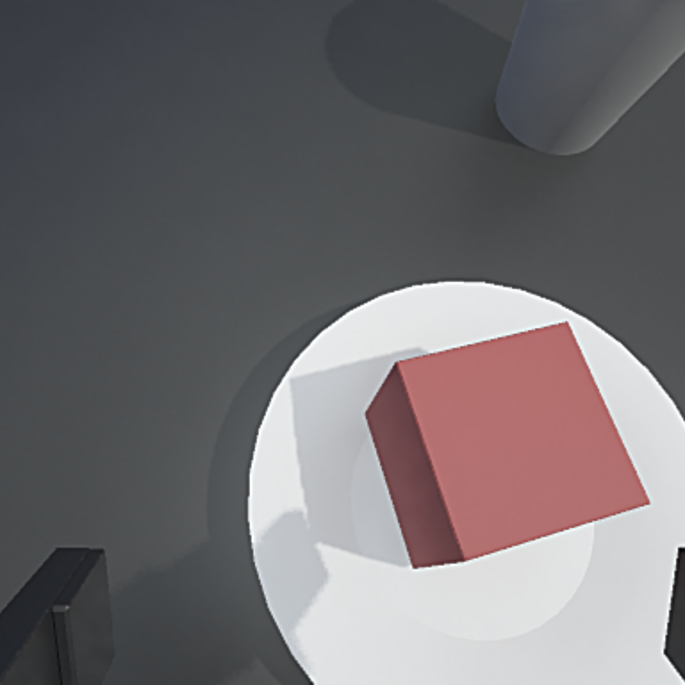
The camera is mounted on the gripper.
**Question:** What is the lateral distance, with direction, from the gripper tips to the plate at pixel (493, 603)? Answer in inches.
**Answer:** 1.6 in to the right

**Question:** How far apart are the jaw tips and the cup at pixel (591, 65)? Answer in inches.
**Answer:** 7.6 in

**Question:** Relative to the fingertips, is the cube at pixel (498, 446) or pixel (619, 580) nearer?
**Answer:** the cube at pixel (498, 446)

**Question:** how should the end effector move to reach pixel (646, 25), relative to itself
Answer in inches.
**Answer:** 3.5 in to the right, 4.6 in up, 4.7 in forward

